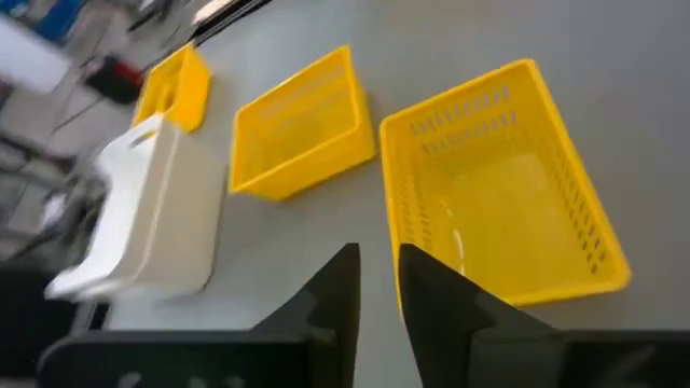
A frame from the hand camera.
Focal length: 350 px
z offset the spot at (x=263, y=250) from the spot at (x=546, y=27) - 79 mm
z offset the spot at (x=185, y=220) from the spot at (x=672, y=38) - 156 mm
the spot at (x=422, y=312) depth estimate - 80 mm
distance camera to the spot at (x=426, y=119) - 260 mm
